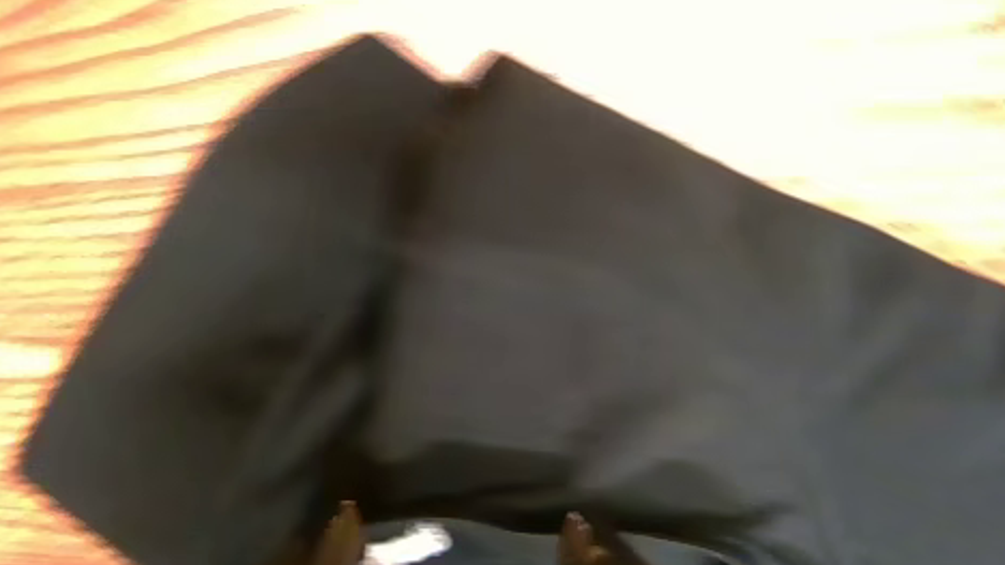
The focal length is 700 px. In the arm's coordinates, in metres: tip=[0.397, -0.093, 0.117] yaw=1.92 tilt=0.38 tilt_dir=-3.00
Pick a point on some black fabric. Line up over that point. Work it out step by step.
Black fabric: at (617, 340)
Spot straight below the gripper: (434, 394)
Offset right in the picture ≈ 0.045 m
Offset up in the picture ≈ 0.016 m
Picture right, in the arm's axes = (cos(yaw), sin(yaw)) = (cos(1.92), sin(1.92)) = (-0.342, 0.940)
Picture up, in the arm's axes = (-sin(yaw), cos(yaw)) = (-0.940, -0.342)
Move = offset right × picture right + offset up × picture up = 0.045 × (-0.342, 0.940) + 0.016 × (-0.940, -0.342) = (-0.030, 0.037) m
Goal = tip + move = (0.397, -0.093) + (-0.030, 0.037) = (0.367, -0.056) m
Distance to move = √((-0.030)² + 0.037²) = 0.048 m
Lined up before the move (within 0.02 m)? 0.048 ≥ 0.02, so no
